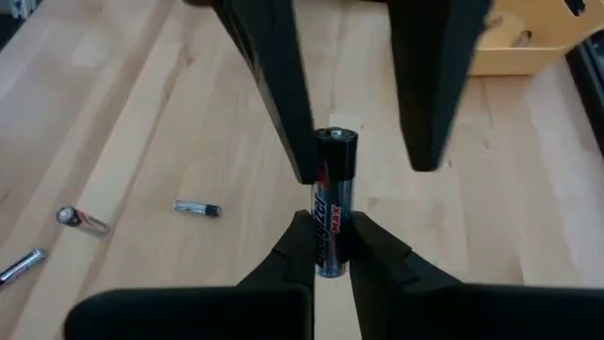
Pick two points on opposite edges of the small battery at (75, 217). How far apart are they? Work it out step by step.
Physical size ≈ 5.1 cm
Opposite edges: (56, 211), (110, 230)
Size in pixels = sqrt((110 - 56)^2 + (230 - 211)^2) = 57 px
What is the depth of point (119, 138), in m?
0.33
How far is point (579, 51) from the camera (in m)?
0.38
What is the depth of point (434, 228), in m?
0.29
